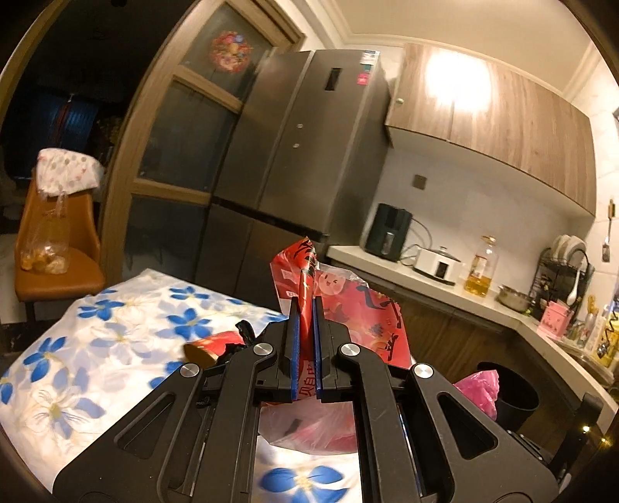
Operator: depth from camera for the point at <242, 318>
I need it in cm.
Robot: 50.3
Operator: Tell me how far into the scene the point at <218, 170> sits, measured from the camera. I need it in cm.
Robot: 129.5
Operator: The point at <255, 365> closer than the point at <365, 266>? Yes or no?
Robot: Yes
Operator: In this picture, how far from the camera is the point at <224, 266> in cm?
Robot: 119.3
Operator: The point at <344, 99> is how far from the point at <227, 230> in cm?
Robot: 86.5
